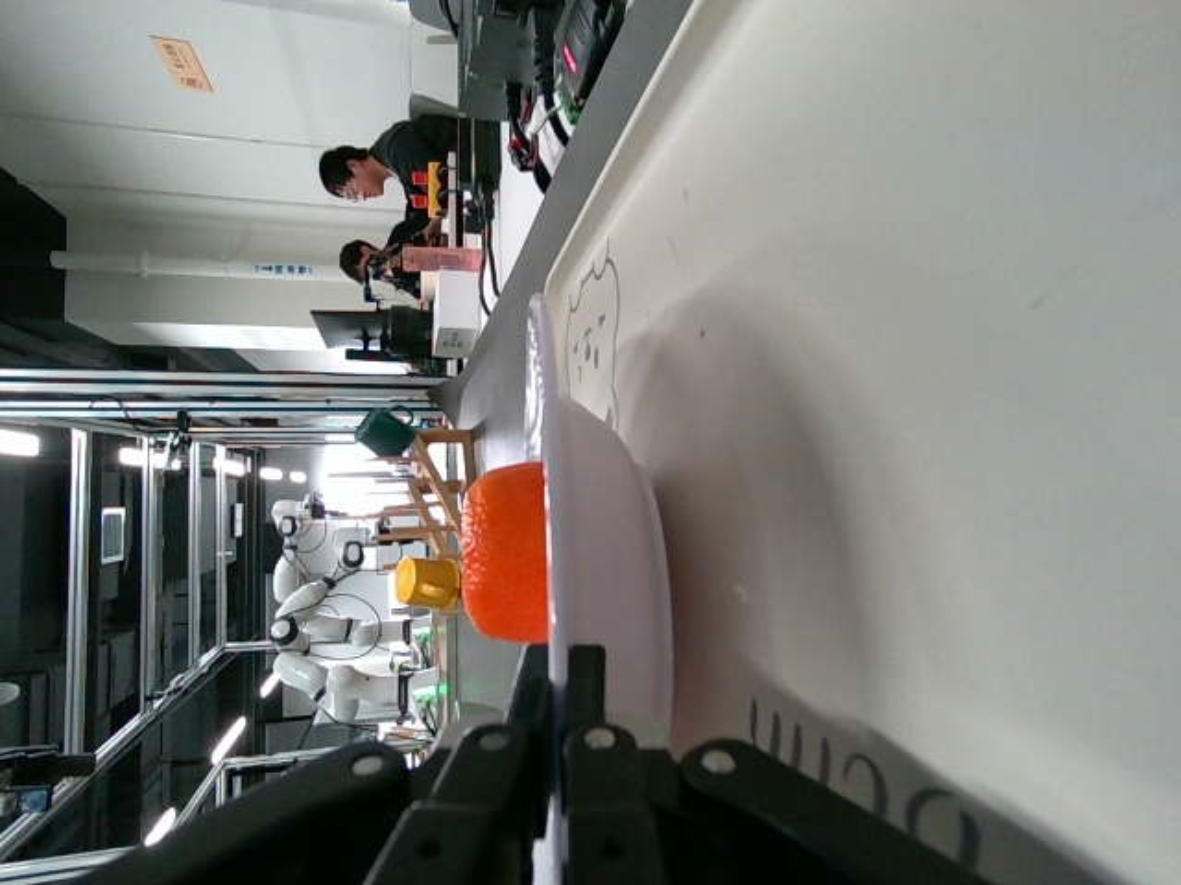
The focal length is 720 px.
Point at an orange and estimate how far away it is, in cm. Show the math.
Location: (506, 598)
Edges: (501, 469), (507, 639)
Apparent size = √((507 − 501)² + (639 − 469)²) = 170 px
Real size ≈ 5.4 cm
Distance = focal length × real size / apparent size = 720 × 5.4 / 170 = 22.9 cm
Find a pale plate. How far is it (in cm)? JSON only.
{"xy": [609, 566], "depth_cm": 17.4}
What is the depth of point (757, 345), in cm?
17.4
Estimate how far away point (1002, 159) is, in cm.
10.2
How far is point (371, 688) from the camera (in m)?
2.58
